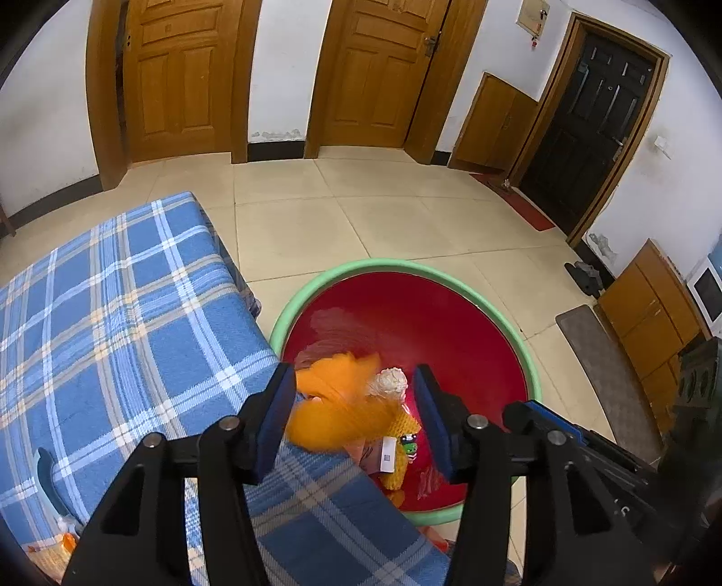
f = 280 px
| farther-by the spot at pixel column 218, row 131 vs the small white box at column 388, row 455 | 109 centimetres |
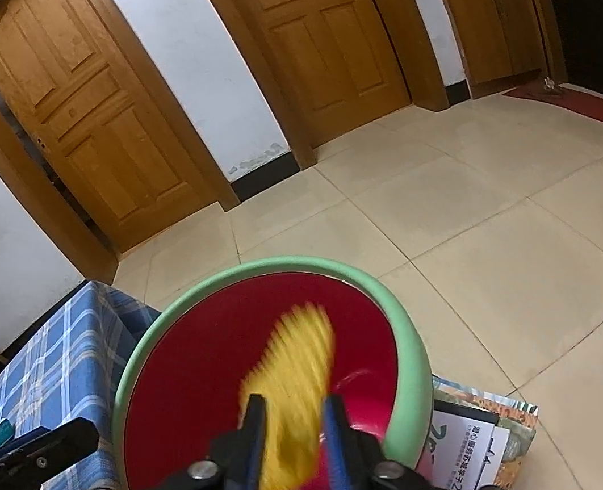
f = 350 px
| farther-by the spot at pixel column 412, row 276 vs the bin at column 155, row 354 | 67 centimetres |
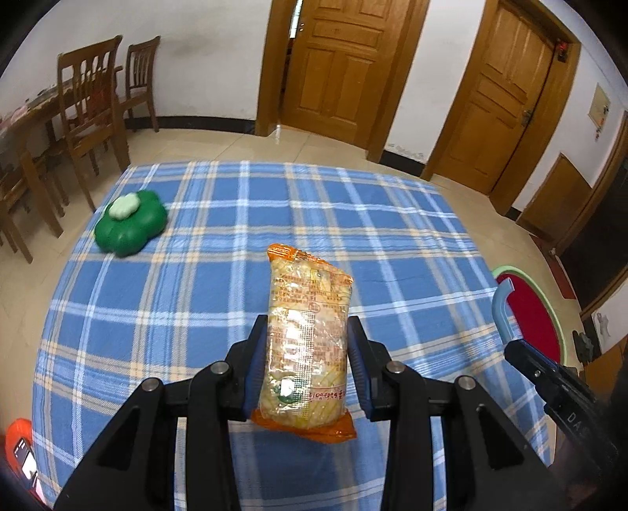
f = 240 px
| farther-by the blue plaid tablecloth at column 236, row 244 vs the spot at pixel column 362, row 368 | 16 centimetres |
